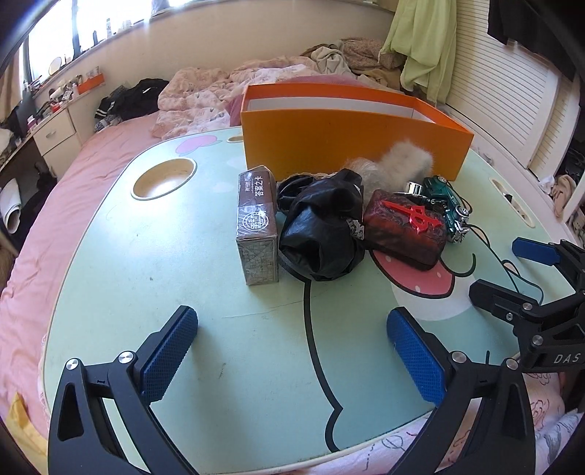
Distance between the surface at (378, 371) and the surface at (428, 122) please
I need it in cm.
19.4

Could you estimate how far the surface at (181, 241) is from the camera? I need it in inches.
6.0

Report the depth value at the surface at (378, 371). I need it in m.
0.100

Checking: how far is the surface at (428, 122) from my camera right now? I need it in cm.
14.5

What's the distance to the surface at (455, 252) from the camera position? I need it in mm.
151

